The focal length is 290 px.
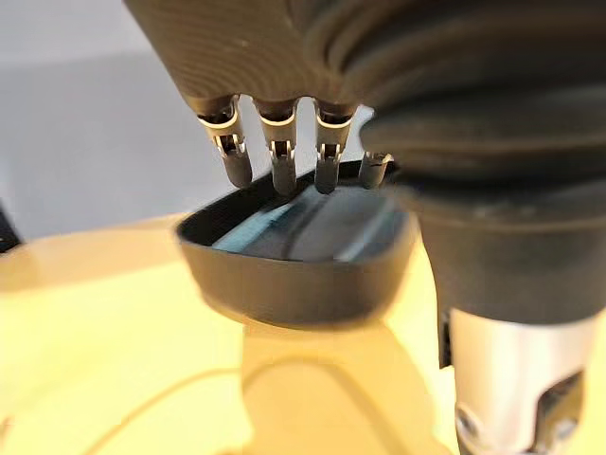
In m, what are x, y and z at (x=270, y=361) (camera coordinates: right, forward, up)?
(-0.023, 0.162, -0.071)

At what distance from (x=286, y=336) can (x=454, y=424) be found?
3.82 inches

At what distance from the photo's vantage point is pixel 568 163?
0.150 ft

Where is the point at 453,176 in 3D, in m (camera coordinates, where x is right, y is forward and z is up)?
(0.027, 0.054, 0.011)

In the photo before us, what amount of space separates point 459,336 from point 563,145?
4.3cm

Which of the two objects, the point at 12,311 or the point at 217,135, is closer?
the point at 217,135

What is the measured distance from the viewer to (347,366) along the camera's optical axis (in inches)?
5.90

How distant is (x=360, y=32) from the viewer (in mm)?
54

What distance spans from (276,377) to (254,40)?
5.74 inches

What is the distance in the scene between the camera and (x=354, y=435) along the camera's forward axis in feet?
0.39

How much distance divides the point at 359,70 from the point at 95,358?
23.0 cm

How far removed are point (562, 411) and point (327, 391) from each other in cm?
9.6

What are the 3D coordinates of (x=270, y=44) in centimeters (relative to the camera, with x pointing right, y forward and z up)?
(-0.9, 6.6, 4.4)

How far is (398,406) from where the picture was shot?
0.13 m

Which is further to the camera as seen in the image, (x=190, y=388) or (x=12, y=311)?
(x=12, y=311)

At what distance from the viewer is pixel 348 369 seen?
148mm

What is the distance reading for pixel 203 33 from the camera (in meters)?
0.07

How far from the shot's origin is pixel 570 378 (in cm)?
6.0

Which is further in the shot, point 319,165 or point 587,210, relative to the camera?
point 319,165

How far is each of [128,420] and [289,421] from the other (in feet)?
0.27

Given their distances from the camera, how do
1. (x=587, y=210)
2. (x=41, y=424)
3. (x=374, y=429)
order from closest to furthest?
(x=587, y=210) → (x=374, y=429) → (x=41, y=424)

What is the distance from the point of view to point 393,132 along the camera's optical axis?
60mm

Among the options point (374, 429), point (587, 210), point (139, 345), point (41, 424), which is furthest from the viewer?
point (139, 345)
